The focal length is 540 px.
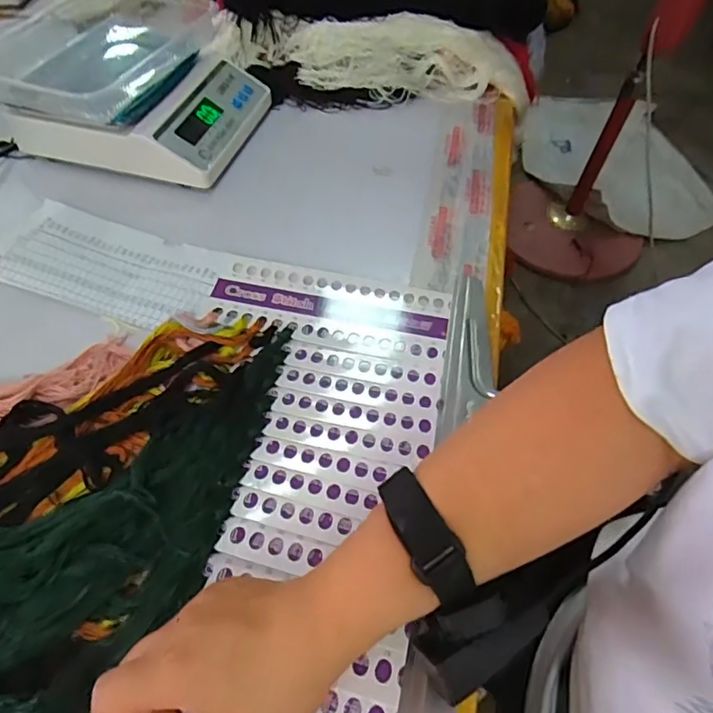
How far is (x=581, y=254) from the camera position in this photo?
1.491 meters

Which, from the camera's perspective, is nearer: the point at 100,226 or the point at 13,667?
the point at 13,667

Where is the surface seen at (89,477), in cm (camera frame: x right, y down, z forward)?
(-18.6, 8.4, 37.3)

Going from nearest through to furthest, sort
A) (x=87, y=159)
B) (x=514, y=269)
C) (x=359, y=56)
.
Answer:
(x=87, y=159) < (x=359, y=56) < (x=514, y=269)

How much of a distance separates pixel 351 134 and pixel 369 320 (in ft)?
0.998

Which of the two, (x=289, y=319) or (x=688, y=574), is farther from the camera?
(x=289, y=319)

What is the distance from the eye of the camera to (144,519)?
0.341 m

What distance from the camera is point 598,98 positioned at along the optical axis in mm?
2196

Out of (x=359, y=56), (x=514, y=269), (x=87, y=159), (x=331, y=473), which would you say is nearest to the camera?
(x=331, y=473)

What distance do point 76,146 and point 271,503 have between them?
466 millimetres

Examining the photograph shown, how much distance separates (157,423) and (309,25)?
22.71 inches

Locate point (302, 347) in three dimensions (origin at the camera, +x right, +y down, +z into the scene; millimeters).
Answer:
(-46, -8, 455)

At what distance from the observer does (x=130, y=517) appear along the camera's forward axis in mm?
339

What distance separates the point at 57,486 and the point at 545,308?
1.239 metres

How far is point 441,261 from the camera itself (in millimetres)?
531

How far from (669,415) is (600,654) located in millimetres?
139

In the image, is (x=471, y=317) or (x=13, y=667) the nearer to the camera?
(x=13, y=667)

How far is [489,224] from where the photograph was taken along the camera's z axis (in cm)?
57.0

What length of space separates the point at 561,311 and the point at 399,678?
121.0cm

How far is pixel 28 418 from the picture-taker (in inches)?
15.44

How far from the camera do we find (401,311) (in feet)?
1.594

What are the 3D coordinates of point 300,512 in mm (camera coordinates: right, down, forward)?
(-39, 107, 374)

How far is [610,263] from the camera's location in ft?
4.891
